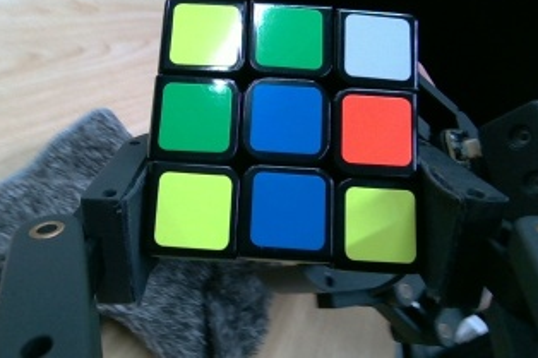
Q: Thinking about the colour-tiled puzzle cube at (283, 131), would the grey fuzzy cloth at (197, 317) need to go farther away from the camera or closer to the camera to end up in the same spot?
A: Closer.
Q: To get the grey fuzzy cloth at (197, 317) to the colour-tiled puzzle cube at (283, 131), which way does it have to go in the frame: down or up?
A: Up.
Q: Toward which side of the frame must the colour-tiled puzzle cube at (283, 131) be moved to get to the grey fuzzy cloth at (197, 317)? Say left or right.
A: Left.
Q: Compared with 2.8 cm, is the colour-tiled puzzle cube at (283, 131) wider? Answer yes or no.
A: Yes.
